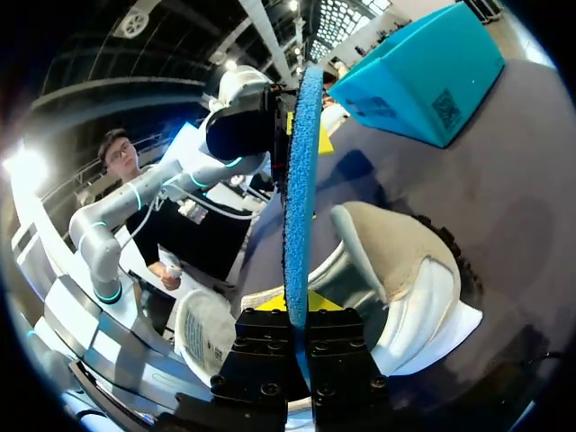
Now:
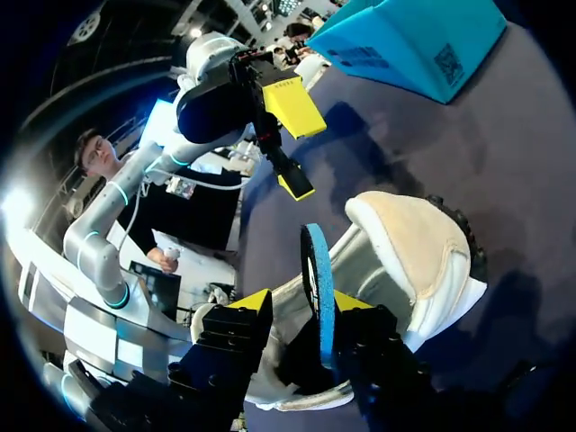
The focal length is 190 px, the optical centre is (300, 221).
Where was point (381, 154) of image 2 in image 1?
[384, 194]
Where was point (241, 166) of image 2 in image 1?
[254, 207]
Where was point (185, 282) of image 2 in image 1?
[179, 306]
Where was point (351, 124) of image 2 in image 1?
[361, 169]
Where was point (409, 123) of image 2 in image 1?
[412, 167]
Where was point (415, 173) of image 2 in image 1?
[413, 206]
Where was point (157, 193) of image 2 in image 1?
[169, 210]
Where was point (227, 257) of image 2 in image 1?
[225, 292]
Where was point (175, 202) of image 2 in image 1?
[184, 224]
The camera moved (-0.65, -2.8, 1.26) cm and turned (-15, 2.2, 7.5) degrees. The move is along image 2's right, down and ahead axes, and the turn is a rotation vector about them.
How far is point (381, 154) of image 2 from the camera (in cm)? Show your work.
Match in image 1: (384, 194)
Lens distortion: too large to triangulate
Estimated depth ≈ 22.7 cm
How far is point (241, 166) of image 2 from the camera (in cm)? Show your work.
Match in image 1: (254, 207)
Lens distortion: small
Without the rotation = (254, 207) rotated by (15, -2.2, -7.5) degrees = (239, 162)
Parallax in y = 162 − 166 = -4 px, too small to triangulate
Estimated depth ≈ 443.9 cm
